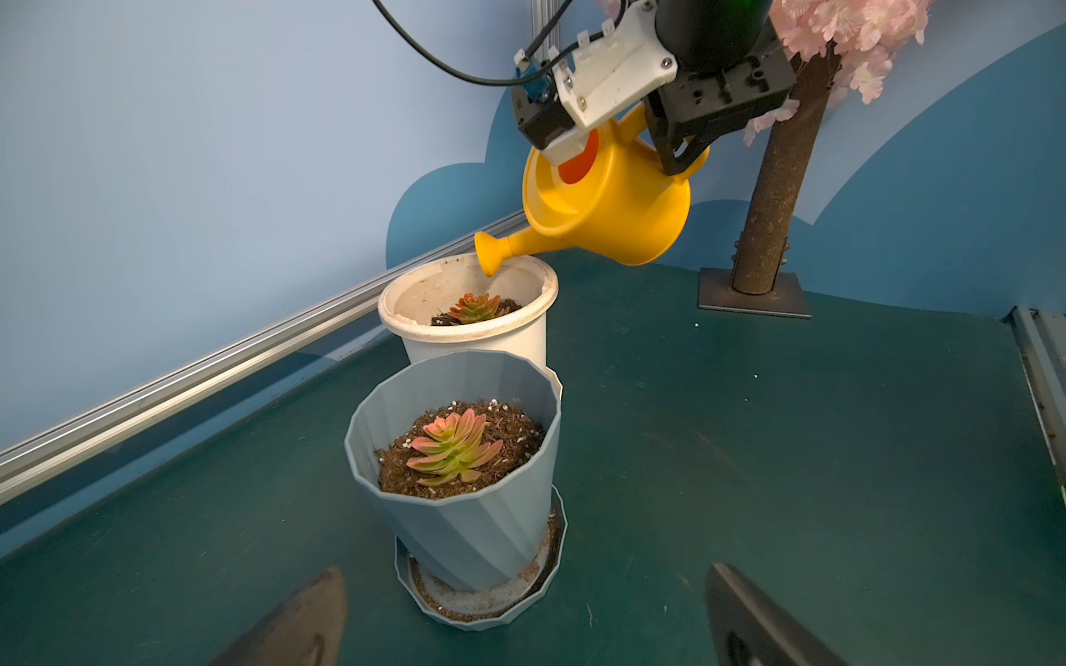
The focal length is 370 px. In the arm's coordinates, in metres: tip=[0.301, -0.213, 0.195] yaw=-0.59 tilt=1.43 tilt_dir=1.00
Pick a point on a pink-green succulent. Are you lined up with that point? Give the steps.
Pink-green succulent: pixel (452, 446)
Spot straight below the gripper: below the picture
Error right in the picture ~ -0.057 m
Error up in the picture ~ 0.121 m
Picture right, in the arm's axes = (cos(yaw), sin(yaw)) = (cos(-0.59), sin(-0.59)) = (0.831, -0.556)
Picture up, in the arm's axes = (-sin(yaw), cos(yaw)) = (0.556, 0.831)
Move = error right * picture right + error up * picture up = -0.057 * (0.831, -0.556) + 0.121 * (0.556, 0.831) = (0.020, 0.132) m
Goal = tip + move = (0.301, -0.213) + (0.020, 0.132) = (0.321, -0.081) m
Length of the move = sqrt(0.020**2 + 0.132**2) = 0.134 m
Lined up (within 0.02 m)? 0.134 >= 0.02, so no
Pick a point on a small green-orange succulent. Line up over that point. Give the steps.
Small green-orange succulent: pixel (476, 307)
Spot straight below the gripper: below the picture
Error right in the picture ~ -0.054 m
Error up in the picture ~ 0.269 m
Picture right, in the arm's axes = (cos(yaw), sin(yaw)) = (cos(-0.59), sin(-0.59)) = (0.831, -0.556)
Picture up, in the arm's axes = (-sin(yaw), cos(yaw)) = (0.556, 0.831)
Move = error right * picture right + error up * picture up = -0.054 * (0.831, -0.556) + 0.269 * (0.556, 0.831) = (0.105, 0.254) m
Goal = tip + move = (0.301, -0.213) + (0.105, 0.254) = (0.406, 0.041) m
Length of the move = sqrt(0.105**2 + 0.254**2) = 0.275 m
Lined up to begin with (within 0.02 m)? 0.275 >= 0.02, so no
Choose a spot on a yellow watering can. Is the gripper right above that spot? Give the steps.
Yellow watering can: pixel (612, 207)
Spot straight below the gripper: below the picture
Error right in the picture ~ 0.064 m
Error up in the picture ~ 0.233 m
Picture right, in the arm's axes = (cos(yaw), sin(yaw)) = (cos(-0.59), sin(-0.59)) = (0.831, -0.556)
Picture up, in the arm's axes = (-sin(yaw), cos(yaw)) = (0.556, 0.831)
Move = error right * picture right + error up * picture up = 0.064 * (0.831, -0.556) + 0.233 * (0.556, 0.831) = (0.183, 0.158) m
Goal = tip + move = (0.301, -0.213) + (0.183, 0.158) = (0.484, -0.055) m
Length of the move = sqrt(0.183**2 + 0.158**2) = 0.242 m
Lined up (within 0.02 m)? 0.242 >= 0.02, so no
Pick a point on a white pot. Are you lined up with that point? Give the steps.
White pot: pixel (478, 340)
Spot straight below the gripper: below the picture
Error right in the picture ~ -0.045 m
Error up in the picture ~ 0.201 m
Picture right, in the arm's axes = (cos(yaw), sin(yaw)) = (cos(-0.59), sin(-0.59)) = (0.831, -0.556)
Picture up, in the arm's axes = (-sin(yaw), cos(yaw)) = (0.556, 0.831)
Move = error right * picture right + error up * picture up = -0.045 * (0.831, -0.556) + 0.201 * (0.556, 0.831) = (0.074, 0.192) m
Goal = tip + move = (0.301, -0.213) + (0.074, 0.192) = (0.375, -0.021) m
Length of the move = sqrt(0.074**2 + 0.192**2) = 0.206 m
Lined up (within 0.02 m)? 0.206 >= 0.02, so no
